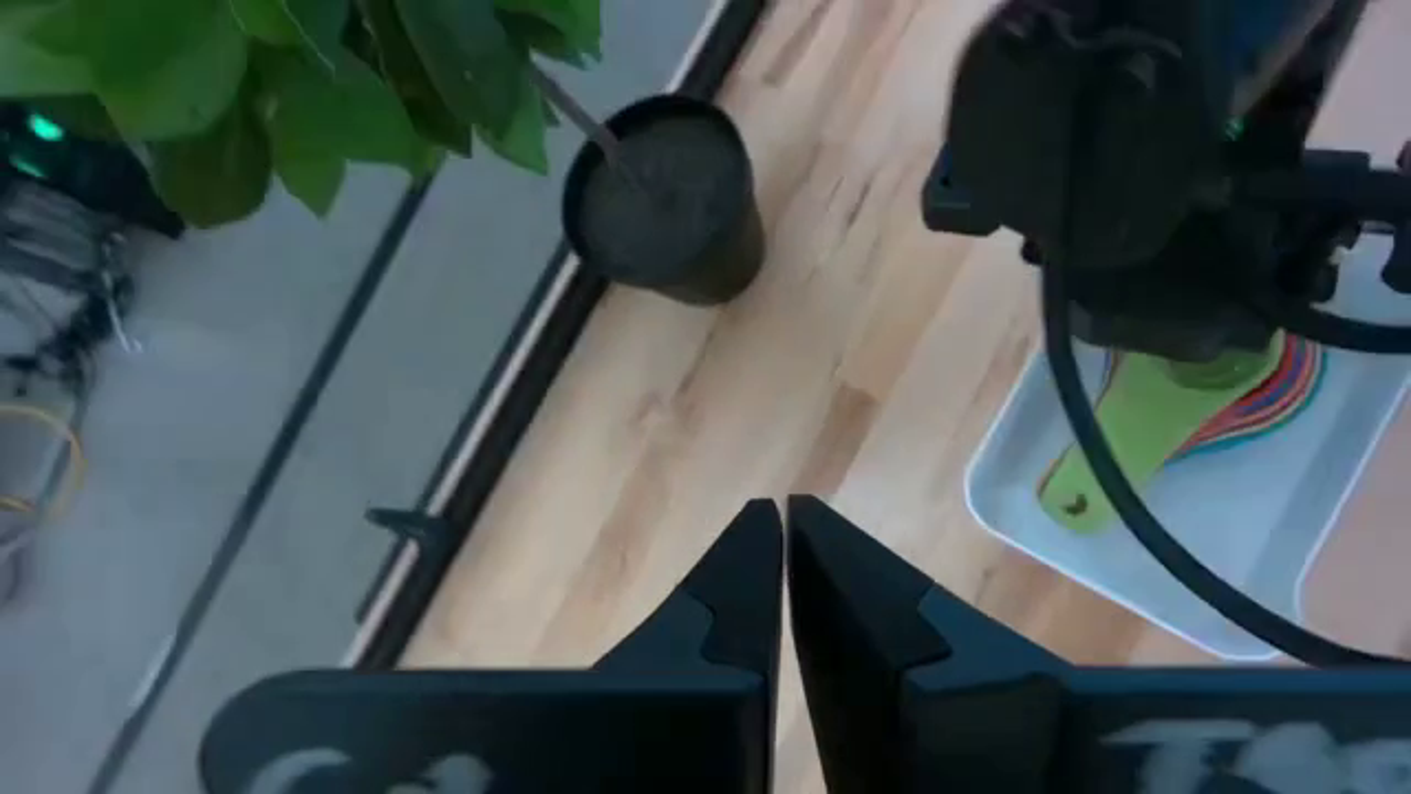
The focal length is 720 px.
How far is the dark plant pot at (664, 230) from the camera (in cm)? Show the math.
Actual size ~ 12.4 cm
Edges: (663, 95), (663, 294)
Size in the image = 294 - 95 = 199 px
Distance from the camera = focal length * actual size / size in the image = 720 * 12.4 / 199 = 44.9 cm
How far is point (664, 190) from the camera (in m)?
0.427
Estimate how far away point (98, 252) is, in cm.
164.5
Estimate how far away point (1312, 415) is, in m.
0.354
